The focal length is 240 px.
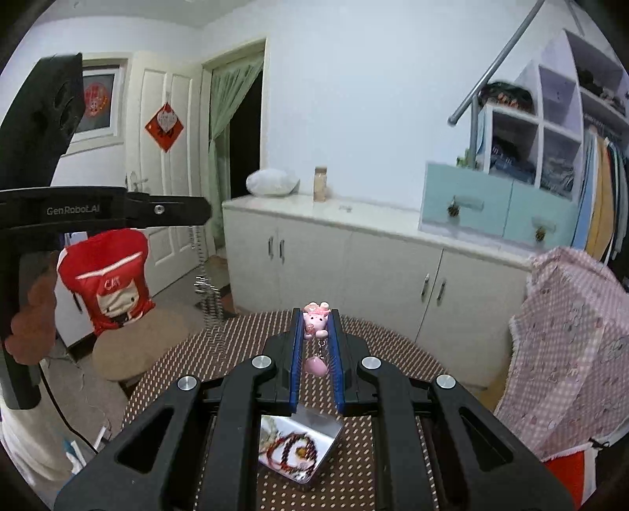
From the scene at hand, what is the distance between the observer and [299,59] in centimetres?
121.0

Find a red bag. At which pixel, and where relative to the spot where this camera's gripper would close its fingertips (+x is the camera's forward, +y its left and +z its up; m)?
(106, 283), offset (0.587, 0.843, -0.073)

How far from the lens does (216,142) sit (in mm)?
2102

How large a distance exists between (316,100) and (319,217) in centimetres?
83.2

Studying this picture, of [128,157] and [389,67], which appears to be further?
[128,157]

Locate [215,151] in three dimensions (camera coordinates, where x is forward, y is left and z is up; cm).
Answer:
(207.3, 95.9, 101.9)

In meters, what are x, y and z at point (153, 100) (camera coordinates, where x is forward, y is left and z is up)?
(1.243, 1.207, 1.180)

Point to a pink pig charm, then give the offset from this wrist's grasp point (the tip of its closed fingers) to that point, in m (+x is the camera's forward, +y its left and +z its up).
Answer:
[315,320], offset (-0.012, 0.000, 0.005)

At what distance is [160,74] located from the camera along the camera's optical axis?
3.921ft

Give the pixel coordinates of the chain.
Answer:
[206, 291]

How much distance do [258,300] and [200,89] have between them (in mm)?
1942

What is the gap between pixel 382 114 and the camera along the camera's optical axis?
1.14 meters

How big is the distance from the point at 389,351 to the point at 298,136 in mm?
1401

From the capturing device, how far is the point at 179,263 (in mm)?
1941

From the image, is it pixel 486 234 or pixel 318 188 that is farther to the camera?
pixel 318 188

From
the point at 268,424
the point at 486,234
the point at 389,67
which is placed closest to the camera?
the point at 268,424

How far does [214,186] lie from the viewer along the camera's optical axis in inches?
85.93

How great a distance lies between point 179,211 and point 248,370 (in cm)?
9.9

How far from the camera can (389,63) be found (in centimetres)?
98.7

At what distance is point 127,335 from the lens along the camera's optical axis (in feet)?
2.37
